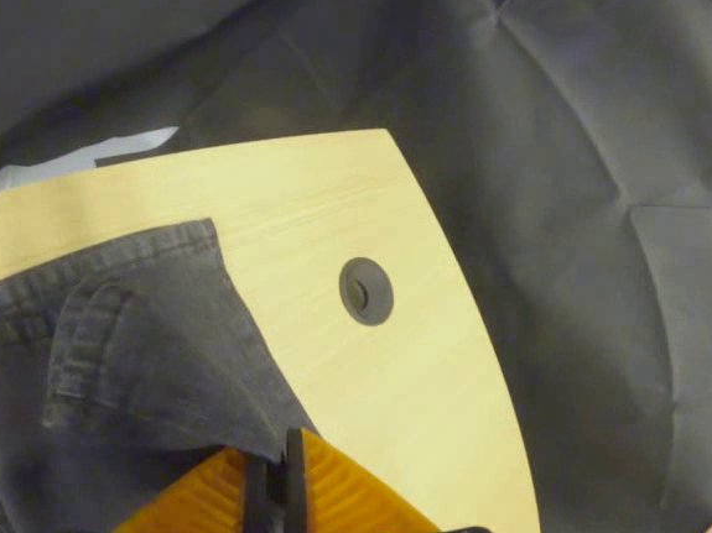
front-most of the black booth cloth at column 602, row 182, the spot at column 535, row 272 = black booth cloth at column 602, row 182
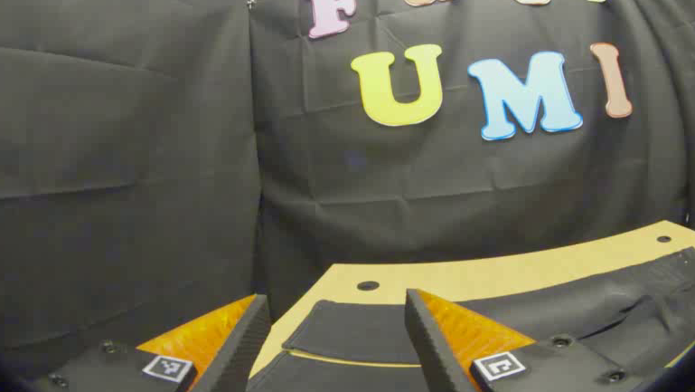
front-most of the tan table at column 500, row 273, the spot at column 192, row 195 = tan table at column 500, row 273
